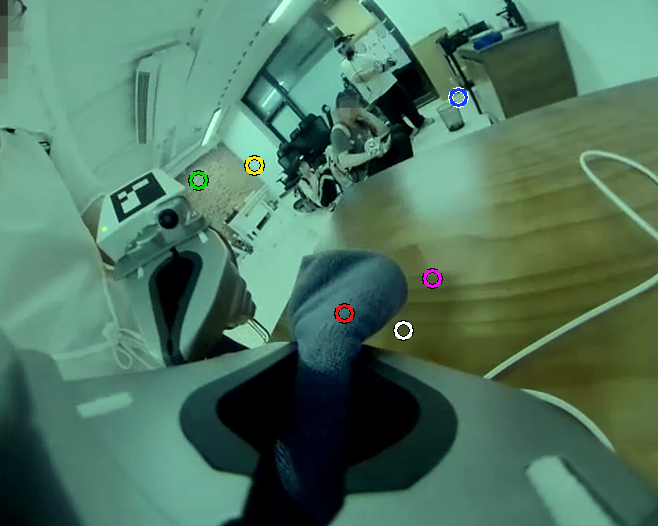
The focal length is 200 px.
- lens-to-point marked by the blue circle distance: 203 cm
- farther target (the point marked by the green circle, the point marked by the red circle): the point marked by the green circle
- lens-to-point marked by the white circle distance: 16 cm
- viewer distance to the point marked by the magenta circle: 17 cm
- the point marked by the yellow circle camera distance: 436 cm
